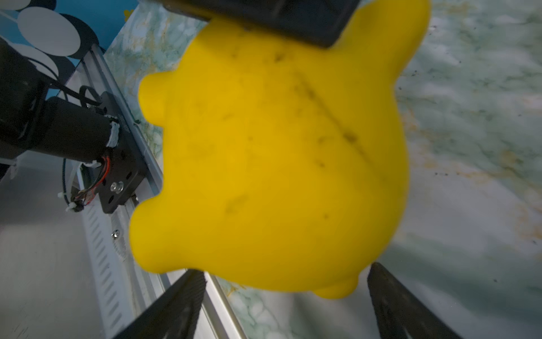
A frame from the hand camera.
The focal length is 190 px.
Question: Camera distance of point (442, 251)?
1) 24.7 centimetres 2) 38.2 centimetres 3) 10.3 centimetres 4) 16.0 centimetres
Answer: 3)

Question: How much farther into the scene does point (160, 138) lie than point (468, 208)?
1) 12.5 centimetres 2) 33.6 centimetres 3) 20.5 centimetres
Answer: 1)

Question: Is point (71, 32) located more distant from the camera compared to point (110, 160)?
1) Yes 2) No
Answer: 1)

